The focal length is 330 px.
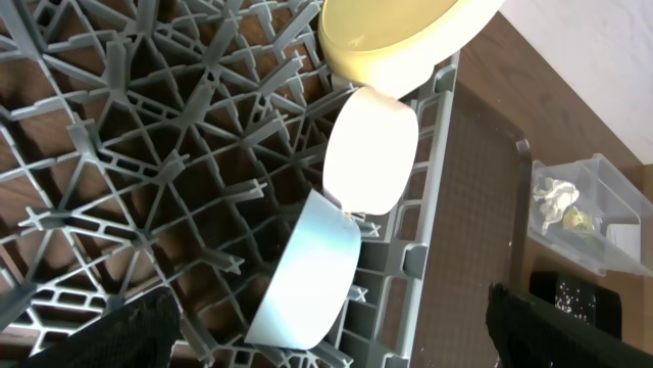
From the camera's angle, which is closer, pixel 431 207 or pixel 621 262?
pixel 431 207

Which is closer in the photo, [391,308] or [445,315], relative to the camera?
[391,308]

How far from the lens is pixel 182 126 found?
284 mm

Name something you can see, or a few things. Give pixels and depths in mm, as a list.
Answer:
- blue bowl (307, 276): 200 mm

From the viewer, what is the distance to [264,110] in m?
0.33

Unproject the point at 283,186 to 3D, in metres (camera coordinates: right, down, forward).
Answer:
(-0.046, 0.002, 0.333)

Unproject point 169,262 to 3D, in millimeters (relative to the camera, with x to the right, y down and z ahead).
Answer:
(-134, 65, 277)

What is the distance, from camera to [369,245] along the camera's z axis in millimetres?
348

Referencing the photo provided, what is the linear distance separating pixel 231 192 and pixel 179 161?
0.257 ft

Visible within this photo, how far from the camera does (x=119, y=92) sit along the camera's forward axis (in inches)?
10.32

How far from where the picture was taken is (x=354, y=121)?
0.865 ft

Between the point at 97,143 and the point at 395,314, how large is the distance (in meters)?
0.29

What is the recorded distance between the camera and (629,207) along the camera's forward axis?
2.113 ft

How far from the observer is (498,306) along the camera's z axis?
3.52 inches

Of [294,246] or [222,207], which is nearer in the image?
[294,246]

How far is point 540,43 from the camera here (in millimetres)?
638

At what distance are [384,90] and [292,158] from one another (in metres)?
0.11

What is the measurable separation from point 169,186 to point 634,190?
2.429 ft
